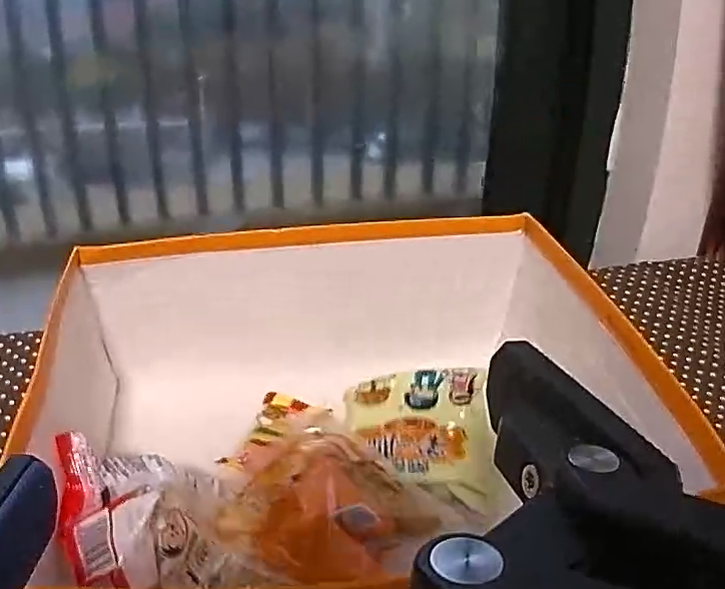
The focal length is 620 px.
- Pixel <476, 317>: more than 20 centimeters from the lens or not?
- yes
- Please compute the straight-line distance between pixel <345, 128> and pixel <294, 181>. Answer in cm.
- ~8.2 centimeters
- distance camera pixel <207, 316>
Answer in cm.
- It's roughly 38.9 centimeters from the lens.
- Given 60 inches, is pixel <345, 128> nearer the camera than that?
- yes
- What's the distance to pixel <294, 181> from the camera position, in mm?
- Around 675 millimeters.
